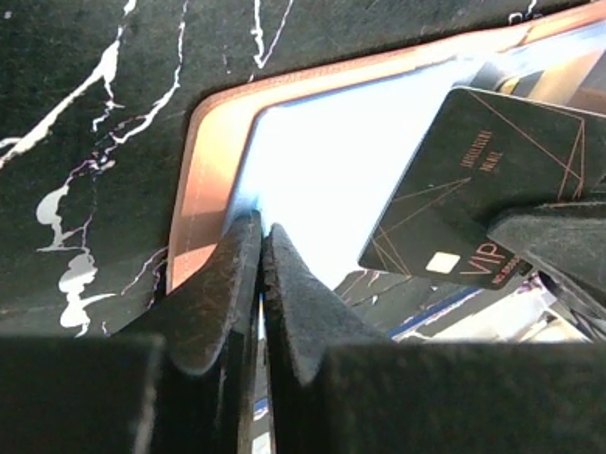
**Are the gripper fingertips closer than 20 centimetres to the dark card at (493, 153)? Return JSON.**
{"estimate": true}

